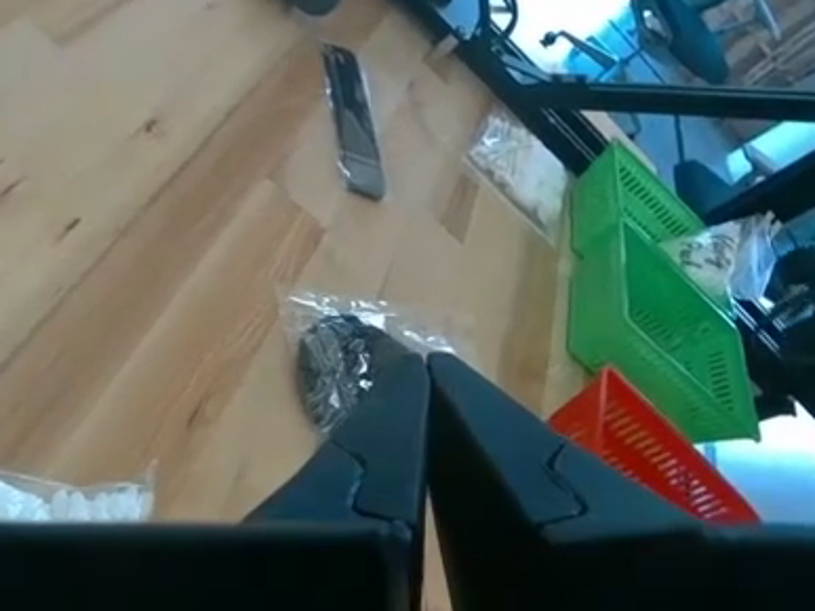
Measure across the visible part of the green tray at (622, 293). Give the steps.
Physical span ≈ 16.7 cm
Opposite edges: (577, 264), (750, 436)
Span in pixels = √((750 − 577)² + (436 − 264)²) = 244 px
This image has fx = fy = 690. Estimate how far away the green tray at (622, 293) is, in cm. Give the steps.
Depth = focal length × physical span / span in pixels = 690 × 16.7 / 244 = 47.2 cm
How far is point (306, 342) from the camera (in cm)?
32.6
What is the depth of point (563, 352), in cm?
47.3
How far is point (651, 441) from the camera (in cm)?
40.7
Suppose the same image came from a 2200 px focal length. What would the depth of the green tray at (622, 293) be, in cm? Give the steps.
Depth = focal length × physical span / span in pixels = 2200 × 16.7 / 244 = 150.6 cm
